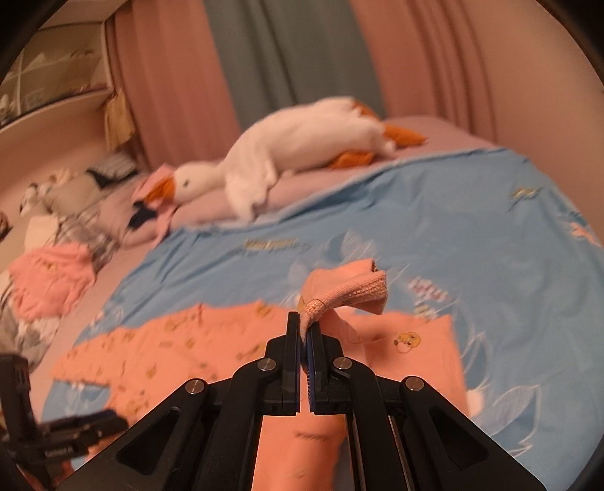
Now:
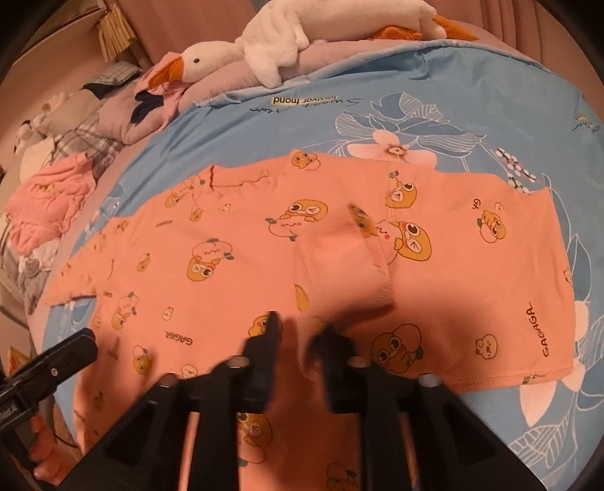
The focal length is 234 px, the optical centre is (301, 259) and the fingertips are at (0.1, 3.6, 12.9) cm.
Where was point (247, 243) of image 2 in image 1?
[226, 371]
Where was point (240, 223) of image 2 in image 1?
[222, 354]
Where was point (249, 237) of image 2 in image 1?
[228, 366]
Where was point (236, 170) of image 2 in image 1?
[217, 312]
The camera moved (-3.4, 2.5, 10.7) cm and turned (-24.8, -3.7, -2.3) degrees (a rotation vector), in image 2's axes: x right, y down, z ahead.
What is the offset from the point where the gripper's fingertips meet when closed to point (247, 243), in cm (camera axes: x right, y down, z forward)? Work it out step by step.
In image 1: (226, 371)
Lens distortion: too large to triangulate
Depth by eye ≈ 17.6 cm
Right of the camera = (x − centre x) × depth ÷ focal length = (247 − 301) × 17.6 ÷ 234 = -4.1 cm
Down from the camera = (y − centre y) × depth ÷ focal length = (243 − 259) × 17.6 ÷ 234 = -1.2 cm
Offset = (right, down, depth) − fingertips = (-4.1, -1.2, 17.6) − (0.1, 3.6, 12.9) = (-4.2, -4.8, 4.7) cm
Between the fingers? no
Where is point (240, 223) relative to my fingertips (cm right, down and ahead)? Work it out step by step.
In image 1: (222, 354)
Lens distortion: too large to triangulate
Depth by eye ≈ 19.1 cm
Right of the camera ≈ -5.1 cm
Down from the camera ≈ -3.1 cm
Offset = (right, down, depth) − fingertips = (-5.1, -3.1, 19.1) − (0.1, 3.6, 12.9) = (-5.2, -6.7, 6.2) cm
Between the fingers? no
